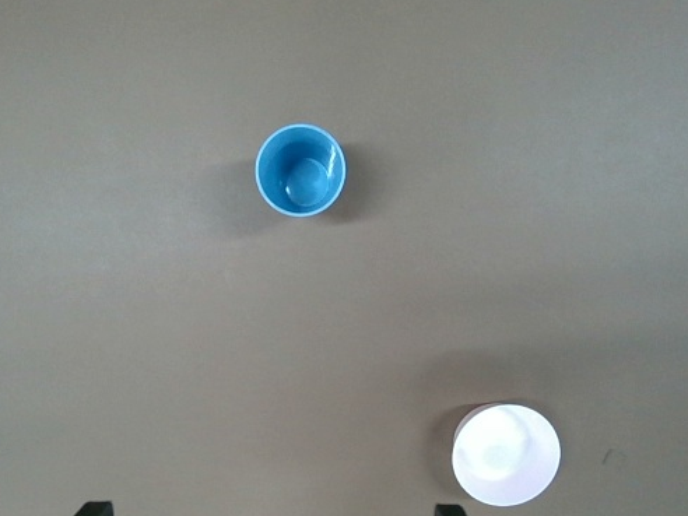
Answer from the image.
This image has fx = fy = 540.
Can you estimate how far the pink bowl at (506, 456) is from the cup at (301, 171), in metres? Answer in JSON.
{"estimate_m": 0.402}
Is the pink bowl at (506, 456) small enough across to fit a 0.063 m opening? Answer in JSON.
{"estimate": false}
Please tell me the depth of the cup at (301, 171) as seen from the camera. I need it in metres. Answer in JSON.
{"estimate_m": 0.591}
